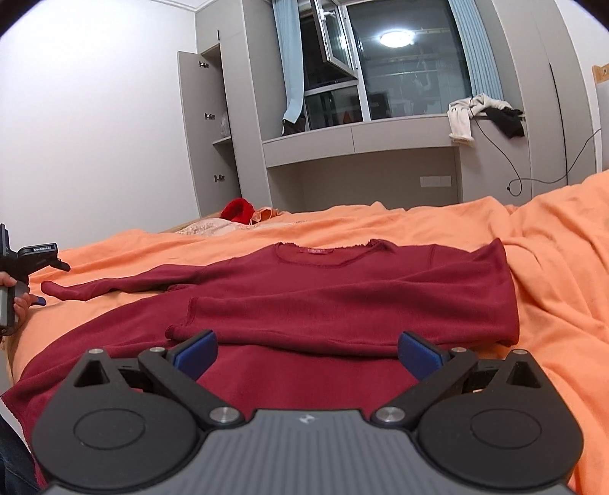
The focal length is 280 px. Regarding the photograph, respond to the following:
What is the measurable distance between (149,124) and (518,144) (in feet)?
8.25

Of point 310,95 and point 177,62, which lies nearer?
point 177,62

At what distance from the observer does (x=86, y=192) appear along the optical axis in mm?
1349

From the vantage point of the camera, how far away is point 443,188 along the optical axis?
2.01 m

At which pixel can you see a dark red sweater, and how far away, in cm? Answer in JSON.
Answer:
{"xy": [343, 305], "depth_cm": 27.9}

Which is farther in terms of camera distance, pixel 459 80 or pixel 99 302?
pixel 459 80

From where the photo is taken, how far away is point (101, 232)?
148.2 centimetres

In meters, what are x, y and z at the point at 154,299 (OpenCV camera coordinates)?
(-0.229, 0.051, 0.374)

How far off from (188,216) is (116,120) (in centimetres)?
98.6

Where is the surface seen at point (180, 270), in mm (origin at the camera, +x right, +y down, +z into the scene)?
(-226, 9, 464)

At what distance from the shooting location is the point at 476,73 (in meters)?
1.47

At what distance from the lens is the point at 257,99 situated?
75.23 inches

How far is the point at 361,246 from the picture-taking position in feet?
1.50

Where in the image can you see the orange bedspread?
(552,286)

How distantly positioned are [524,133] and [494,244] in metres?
1.59

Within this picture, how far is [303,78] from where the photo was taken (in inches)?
83.46

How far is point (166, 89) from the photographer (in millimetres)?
1740

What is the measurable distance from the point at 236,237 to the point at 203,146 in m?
1.90
